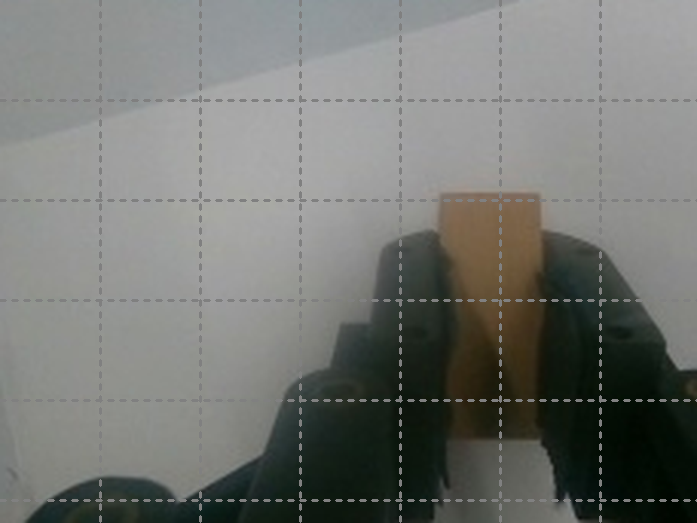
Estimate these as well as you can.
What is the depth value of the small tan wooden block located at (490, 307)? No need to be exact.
Somewhere near 94 mm.
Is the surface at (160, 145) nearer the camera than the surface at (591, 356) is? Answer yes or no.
no
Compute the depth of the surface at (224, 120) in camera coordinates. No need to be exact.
Looks like 128 mm.
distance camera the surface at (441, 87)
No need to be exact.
The surface at (441, 87) sits about 125 mm away.
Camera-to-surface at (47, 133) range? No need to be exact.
It's 131 mm away.
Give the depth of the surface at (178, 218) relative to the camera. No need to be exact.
124 mm or so.
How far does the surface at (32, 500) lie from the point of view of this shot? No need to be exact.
Roughly 115 mm from the viewpoint.
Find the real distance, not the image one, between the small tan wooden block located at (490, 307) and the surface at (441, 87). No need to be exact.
About 50 mm.
